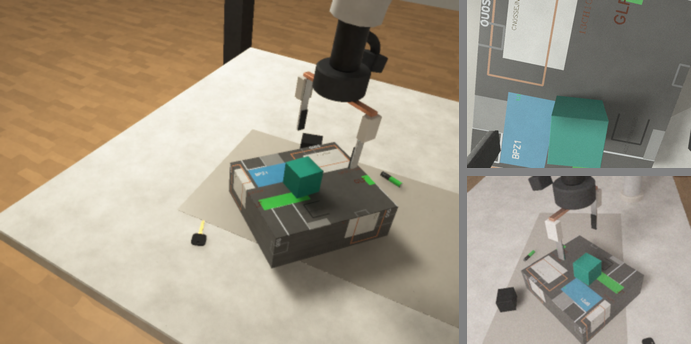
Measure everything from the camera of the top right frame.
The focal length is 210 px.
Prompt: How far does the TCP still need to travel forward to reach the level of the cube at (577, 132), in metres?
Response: Approx. 0.034 metres.

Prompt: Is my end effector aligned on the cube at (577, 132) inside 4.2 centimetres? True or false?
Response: true

